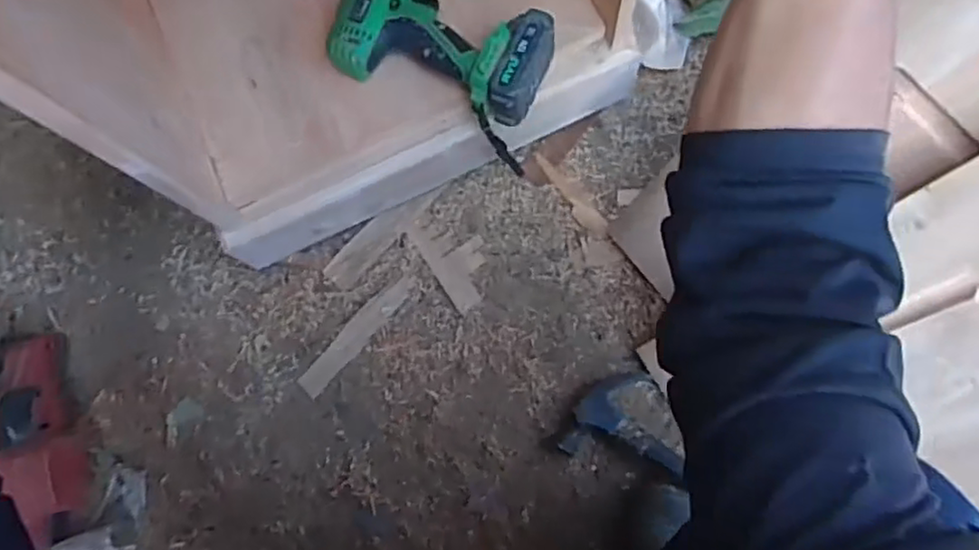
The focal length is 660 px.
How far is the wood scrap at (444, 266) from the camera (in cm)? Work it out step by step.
Opposite edges: (414, 224), (471, 309)
True span ~ 11.8 cm
Apparent span = sqrt((471 - 414)**2 + (309 - 224)**2) = 102 px
Depth = focal length * true span / apparent span = 660 * 11.8 / 102 = 76.4 cm
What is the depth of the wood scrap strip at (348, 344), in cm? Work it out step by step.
Opposite edges: (408, 275), (305, 391)
True span ~ 17.7 cm
Apparent span = sqrt((408 - 305)**2 + (391 - 275)**2) = 155 px
Depth = focal length * true span / apparent span = 660 * 17.7 / 155 = 75.4 cm
